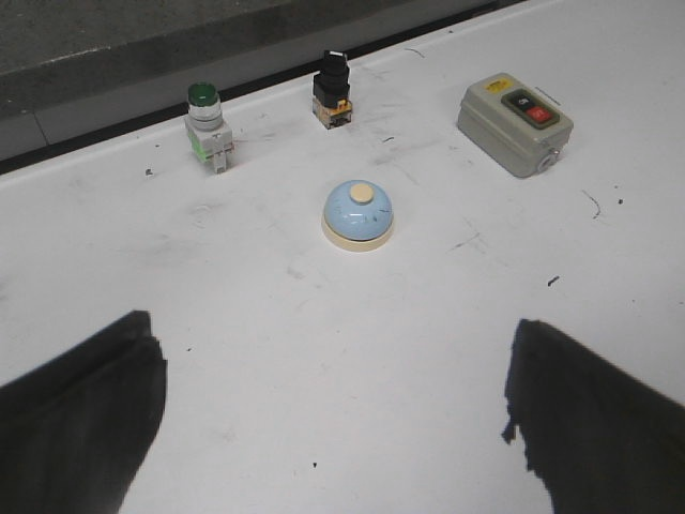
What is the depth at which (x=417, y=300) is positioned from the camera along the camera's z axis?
41.9cm

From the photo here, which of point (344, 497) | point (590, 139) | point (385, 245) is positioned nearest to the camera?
point (344, 497)

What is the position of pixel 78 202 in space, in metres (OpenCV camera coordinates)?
(-0.226, -0.026, 0.452)

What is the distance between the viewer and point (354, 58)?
0.623 m

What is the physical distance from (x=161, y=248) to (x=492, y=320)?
27.3cm

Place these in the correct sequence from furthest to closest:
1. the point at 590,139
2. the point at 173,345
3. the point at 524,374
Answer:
1. the point at 590,139
2. the point at 173,345
3. the point at 524,374

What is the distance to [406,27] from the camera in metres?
0.646

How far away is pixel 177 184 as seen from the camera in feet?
1.555

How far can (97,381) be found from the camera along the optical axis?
0.258 ft

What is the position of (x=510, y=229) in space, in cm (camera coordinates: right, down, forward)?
(14.9, -0.3, 47.2)

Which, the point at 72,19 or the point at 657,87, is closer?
the point at 72,19

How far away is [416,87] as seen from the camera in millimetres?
591

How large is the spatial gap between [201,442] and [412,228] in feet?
0.791

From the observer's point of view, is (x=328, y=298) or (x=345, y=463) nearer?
(x=345, y=463)

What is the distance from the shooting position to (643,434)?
6.9 centimetres

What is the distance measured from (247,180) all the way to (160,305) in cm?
14.4

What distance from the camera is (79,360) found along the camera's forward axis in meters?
0.078

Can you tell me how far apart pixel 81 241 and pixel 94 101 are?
134 mm

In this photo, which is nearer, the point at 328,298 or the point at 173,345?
the point at 173,345

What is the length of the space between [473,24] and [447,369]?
485 mm

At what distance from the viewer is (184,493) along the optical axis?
32.1cm

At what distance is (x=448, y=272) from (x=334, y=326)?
11.0 centimetres

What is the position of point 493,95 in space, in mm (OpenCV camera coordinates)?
(145, -132, 506)
